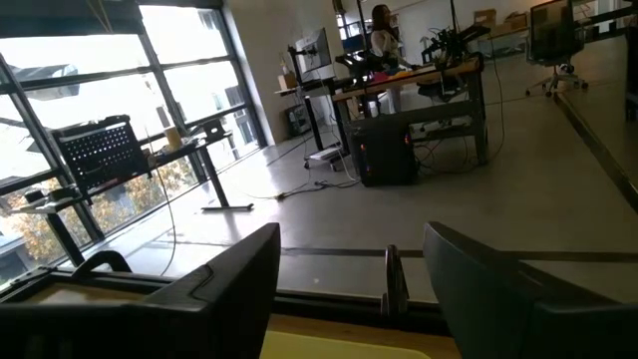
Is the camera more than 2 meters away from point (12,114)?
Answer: Yes.
